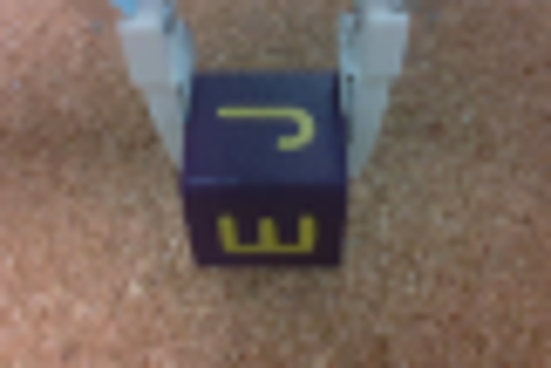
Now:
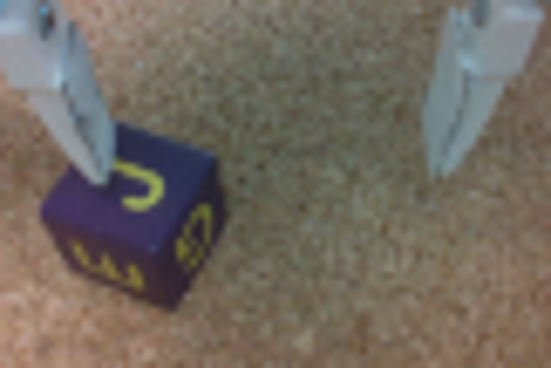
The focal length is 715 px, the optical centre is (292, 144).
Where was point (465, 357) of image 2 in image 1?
out of view
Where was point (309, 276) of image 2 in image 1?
[330, 295]
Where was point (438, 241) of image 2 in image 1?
[461, 267]
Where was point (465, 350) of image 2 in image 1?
out of view
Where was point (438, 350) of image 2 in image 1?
out of view
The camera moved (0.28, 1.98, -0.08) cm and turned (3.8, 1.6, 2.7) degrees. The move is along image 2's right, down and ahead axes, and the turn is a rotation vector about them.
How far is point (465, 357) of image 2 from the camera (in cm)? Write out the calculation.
Same point in image 1: out of view, so can't triangulate
Estimated depth ~ 19.4 cm
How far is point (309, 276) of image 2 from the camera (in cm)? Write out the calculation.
Same point in image 1: (330, 295)
Lens distortion: small
Corrected for the turn = (330, 295) rotated by (-3.8, -1.6, -2.7) degrees = (319, 344)
Disparity in y = 344 - 276 = 68 px
Pixels from centre = 344 - 144 = 200 px
Depth = (focal length * move down - pixels from centre * move ahead) / disparity = (715 * 1.98 - 200 * (-0.08)) / 68 = (1415.7 - (-16)) / 68 = 1431.7 / 68 = 21.1 cm
